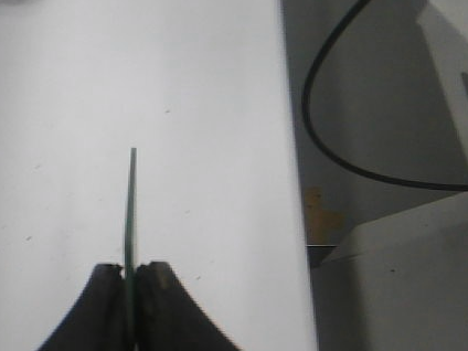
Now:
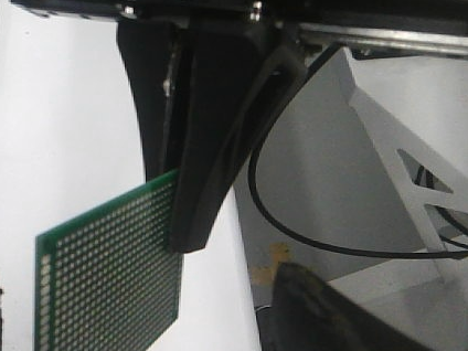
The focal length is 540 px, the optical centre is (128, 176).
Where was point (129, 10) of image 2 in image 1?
moved
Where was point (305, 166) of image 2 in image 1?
[350, 111]
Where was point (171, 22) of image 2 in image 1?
moved
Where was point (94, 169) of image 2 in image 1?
[151, 74]
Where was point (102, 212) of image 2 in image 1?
moved
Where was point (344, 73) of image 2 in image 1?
out of view
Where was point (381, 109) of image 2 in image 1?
[452, 31]
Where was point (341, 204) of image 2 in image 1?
[384, 152]
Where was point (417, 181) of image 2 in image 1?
out of view
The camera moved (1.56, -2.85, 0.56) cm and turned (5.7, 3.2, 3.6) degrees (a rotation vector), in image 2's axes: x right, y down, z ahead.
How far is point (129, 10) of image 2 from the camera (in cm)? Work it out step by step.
In image 1: it moved, so can't triangulate
Estimated depth ≈ 16.5 cm
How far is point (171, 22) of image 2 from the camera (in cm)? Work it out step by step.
In image 1: it moved, so can't triangulate
Estimated depth ≈ 16.1 cm
